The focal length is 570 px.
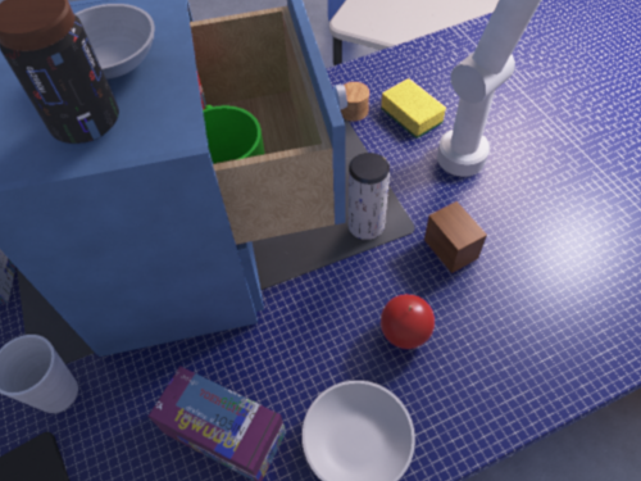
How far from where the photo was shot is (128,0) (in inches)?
24.20

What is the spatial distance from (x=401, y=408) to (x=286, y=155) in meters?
0.330

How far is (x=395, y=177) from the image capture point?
89.5cm

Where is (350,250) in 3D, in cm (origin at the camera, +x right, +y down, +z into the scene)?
(4.3, 1.5, 81.9)

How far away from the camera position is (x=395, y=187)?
883mm

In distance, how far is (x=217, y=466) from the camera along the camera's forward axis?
66.4 centimetres

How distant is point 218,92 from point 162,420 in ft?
1.322

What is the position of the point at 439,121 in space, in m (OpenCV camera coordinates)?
(0.195, -0.196, 0.942)

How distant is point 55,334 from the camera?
2.503 feet

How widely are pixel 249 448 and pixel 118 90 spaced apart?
385 mm

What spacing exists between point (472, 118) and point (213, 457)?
558mm

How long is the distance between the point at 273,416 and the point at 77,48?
41.0cm

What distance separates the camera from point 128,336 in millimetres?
716

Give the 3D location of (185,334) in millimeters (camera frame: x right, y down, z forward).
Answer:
(-176, 122, 742)

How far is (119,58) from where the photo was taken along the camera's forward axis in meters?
0.555

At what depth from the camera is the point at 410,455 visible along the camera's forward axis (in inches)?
25.06

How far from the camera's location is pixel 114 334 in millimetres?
703
